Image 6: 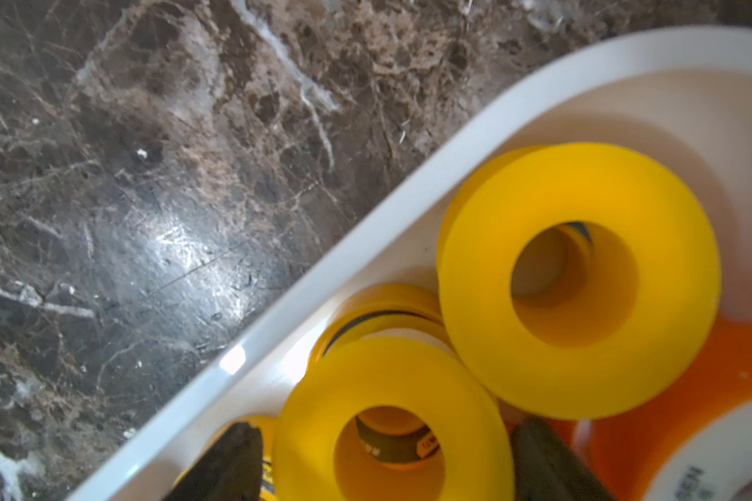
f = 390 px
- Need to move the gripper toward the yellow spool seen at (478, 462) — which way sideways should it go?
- right
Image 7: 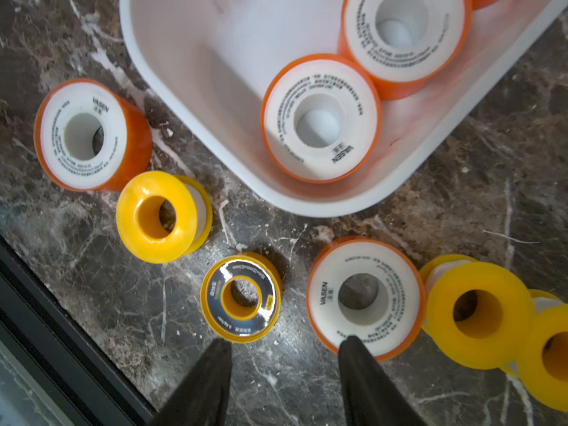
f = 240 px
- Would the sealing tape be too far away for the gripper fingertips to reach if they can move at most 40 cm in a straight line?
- no
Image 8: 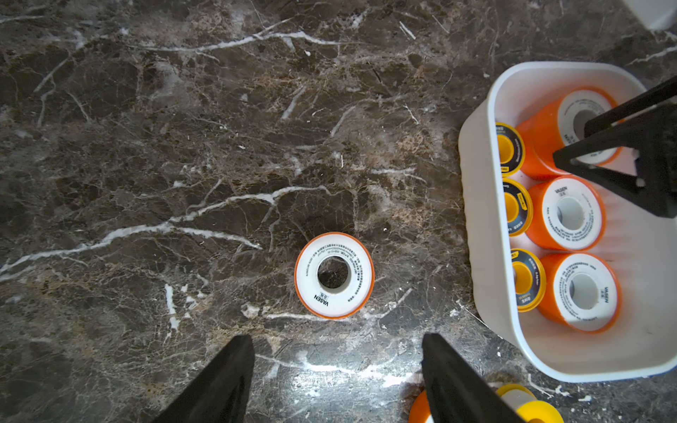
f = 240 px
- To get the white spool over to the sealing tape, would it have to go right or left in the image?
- right
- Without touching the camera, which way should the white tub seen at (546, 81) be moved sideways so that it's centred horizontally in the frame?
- left
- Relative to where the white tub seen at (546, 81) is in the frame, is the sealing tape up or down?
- down
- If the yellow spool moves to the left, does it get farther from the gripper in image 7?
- yes
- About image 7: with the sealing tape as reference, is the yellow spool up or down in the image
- down
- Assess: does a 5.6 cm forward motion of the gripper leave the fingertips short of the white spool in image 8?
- yes
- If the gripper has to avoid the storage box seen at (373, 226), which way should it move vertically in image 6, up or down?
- down
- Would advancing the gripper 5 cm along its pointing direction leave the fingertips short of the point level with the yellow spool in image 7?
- yes
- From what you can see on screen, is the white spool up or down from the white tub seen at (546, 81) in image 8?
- down
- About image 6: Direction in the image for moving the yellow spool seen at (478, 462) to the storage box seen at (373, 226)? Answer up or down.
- up
